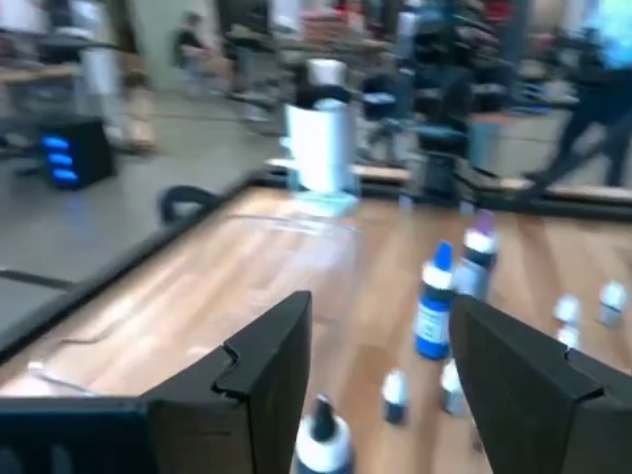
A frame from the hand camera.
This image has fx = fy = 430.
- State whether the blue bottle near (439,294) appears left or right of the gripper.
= right
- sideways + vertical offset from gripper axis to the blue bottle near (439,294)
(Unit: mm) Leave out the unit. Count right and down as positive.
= 71, 123
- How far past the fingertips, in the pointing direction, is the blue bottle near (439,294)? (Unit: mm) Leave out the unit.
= 253
